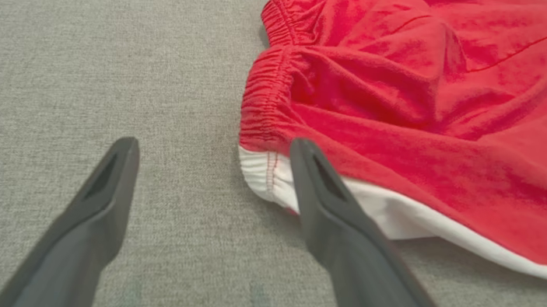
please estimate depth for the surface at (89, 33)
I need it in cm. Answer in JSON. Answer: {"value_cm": 22.1}
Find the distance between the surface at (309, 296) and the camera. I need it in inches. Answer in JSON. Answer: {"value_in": 5.8}
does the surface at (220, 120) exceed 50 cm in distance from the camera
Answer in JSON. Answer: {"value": false}
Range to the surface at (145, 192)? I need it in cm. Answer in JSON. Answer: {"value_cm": 15.7}
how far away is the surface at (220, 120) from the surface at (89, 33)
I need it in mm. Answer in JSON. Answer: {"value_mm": 110}
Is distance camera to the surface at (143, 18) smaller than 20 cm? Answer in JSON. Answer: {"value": false}
